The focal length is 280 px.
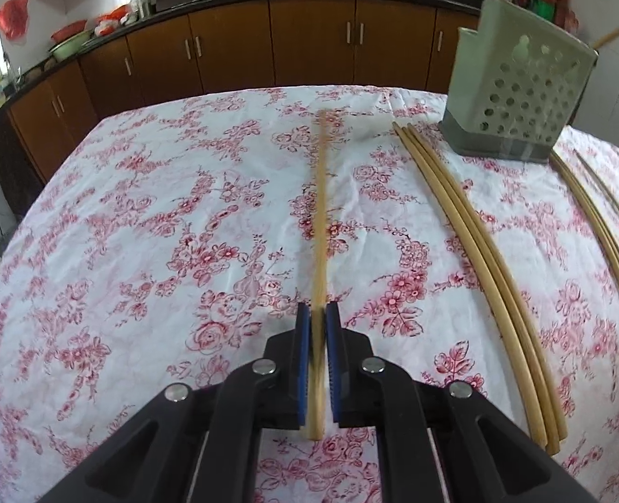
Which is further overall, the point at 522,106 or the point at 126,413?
the point at 522,106

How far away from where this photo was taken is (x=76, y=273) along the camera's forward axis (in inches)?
5.63

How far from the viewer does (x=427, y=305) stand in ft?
0.419

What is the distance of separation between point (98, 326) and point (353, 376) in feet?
0.454

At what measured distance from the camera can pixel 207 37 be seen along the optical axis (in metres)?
0.938

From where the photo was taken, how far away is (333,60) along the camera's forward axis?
106.1cm

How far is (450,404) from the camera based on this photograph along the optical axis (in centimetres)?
6.1

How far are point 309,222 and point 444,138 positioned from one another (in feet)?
0.528

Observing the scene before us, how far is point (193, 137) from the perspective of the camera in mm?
230

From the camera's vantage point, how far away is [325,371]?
0.113m

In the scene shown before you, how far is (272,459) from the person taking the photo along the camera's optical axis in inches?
3.52

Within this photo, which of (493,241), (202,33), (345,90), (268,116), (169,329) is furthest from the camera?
(202,33)

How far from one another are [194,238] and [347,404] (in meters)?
0.127

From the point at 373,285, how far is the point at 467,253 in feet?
0.201

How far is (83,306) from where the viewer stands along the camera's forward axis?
12.9 centimetres

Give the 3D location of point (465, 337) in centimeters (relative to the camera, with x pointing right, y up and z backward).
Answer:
(7.4, -4.2, -11.6)

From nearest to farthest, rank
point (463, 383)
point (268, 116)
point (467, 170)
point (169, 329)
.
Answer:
point (463, 383) < point (169, 329) < point (467, 170) < point (268, 116)

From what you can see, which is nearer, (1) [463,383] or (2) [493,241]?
(1) [463,383]

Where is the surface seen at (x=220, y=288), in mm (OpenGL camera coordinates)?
(-45, -19, -137)

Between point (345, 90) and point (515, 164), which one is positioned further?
point (345, 90)

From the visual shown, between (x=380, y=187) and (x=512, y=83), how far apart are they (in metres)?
0.141

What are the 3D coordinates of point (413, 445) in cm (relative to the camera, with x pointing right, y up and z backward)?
(2.3, -4.3, -4.9)

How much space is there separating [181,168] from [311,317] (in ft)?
0.525
